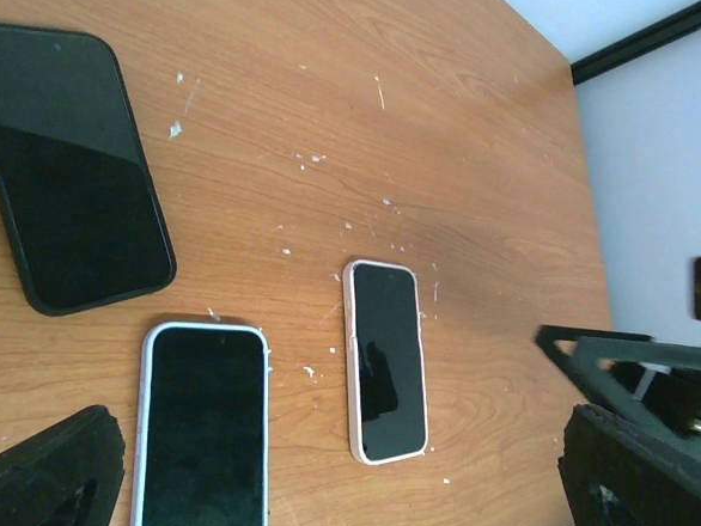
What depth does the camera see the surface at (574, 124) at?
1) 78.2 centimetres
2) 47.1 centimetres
1)
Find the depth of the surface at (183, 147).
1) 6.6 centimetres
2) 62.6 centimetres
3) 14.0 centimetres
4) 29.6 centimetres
4)
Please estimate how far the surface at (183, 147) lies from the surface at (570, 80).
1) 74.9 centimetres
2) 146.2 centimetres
1)
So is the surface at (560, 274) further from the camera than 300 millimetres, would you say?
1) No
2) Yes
2)
